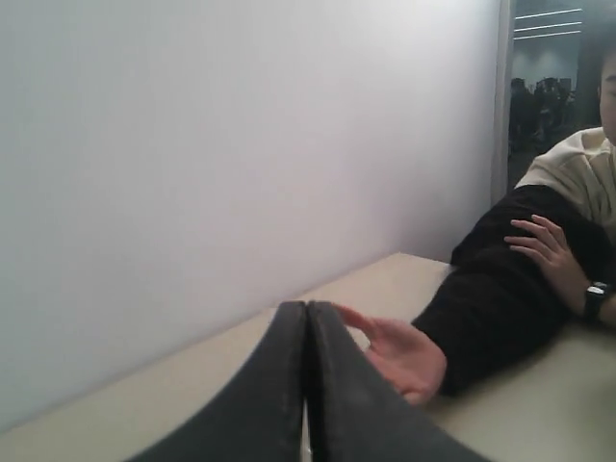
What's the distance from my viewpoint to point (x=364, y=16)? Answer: 86.9cm
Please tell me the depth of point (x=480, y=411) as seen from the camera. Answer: 53.9cm
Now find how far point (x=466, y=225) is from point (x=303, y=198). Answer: 65.3cm
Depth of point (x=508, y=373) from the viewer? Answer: 60.1cm
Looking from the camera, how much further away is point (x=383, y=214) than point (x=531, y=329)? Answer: 42.5cm
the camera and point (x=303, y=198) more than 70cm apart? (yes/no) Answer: yes
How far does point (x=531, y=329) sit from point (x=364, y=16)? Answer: 59.6cm
